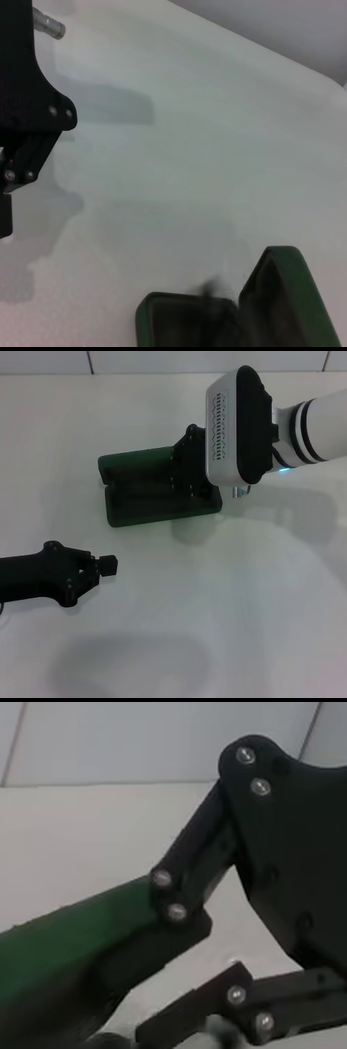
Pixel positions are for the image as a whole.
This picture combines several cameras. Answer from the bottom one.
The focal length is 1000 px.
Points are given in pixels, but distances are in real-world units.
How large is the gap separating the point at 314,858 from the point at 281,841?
1.0cm

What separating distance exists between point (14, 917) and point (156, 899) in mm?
180

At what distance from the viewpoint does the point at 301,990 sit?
0.895ft

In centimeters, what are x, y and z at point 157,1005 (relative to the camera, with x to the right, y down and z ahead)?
(-0.7, 5.5, 42.6)

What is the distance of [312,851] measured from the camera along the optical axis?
278mm

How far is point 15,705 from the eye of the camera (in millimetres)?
597

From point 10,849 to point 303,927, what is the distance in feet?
0.95

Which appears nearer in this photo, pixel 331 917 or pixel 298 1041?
pixel 331 917

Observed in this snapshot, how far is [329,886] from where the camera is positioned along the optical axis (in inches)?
10.85

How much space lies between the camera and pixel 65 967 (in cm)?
25.4

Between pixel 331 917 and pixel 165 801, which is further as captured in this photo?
pixel 165 801

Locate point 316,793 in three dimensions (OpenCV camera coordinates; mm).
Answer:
(40, -23, 282)

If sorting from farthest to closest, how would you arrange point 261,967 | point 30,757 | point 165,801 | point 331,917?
point 165,801
point 30,757
point 261,967
point 331,917

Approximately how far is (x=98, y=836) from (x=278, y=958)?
14.4cm

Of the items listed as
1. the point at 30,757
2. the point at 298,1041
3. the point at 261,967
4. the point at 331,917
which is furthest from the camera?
the point at 30,757

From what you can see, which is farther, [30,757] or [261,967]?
[30,757]

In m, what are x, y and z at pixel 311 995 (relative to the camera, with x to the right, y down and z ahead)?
(0.038, 0.033, 0.273)

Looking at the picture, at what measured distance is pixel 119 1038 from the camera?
361 millimetres

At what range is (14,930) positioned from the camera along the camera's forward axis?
9.77 inches

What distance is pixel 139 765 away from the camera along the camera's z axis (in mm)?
727

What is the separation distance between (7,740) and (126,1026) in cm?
25.8

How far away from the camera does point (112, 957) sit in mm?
289
